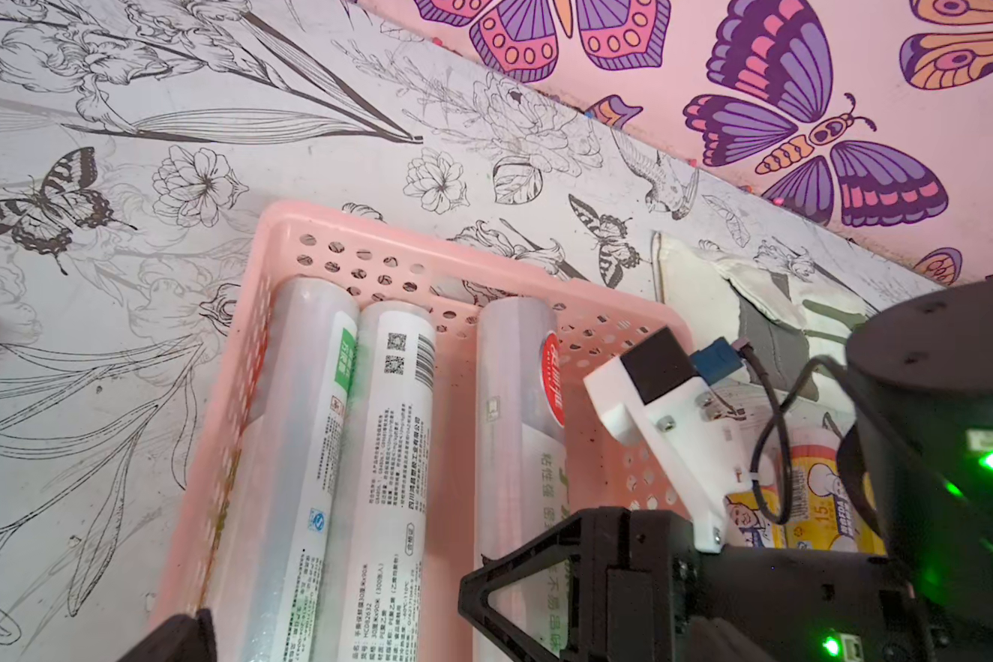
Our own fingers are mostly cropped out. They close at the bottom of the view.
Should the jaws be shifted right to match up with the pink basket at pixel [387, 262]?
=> no
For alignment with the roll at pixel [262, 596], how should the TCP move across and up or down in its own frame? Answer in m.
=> Shift 0.077 metres left and 0.084 metres down.
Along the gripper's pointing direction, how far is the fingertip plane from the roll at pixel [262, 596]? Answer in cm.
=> Roughly 8.0 centimetres ahead of the tips.
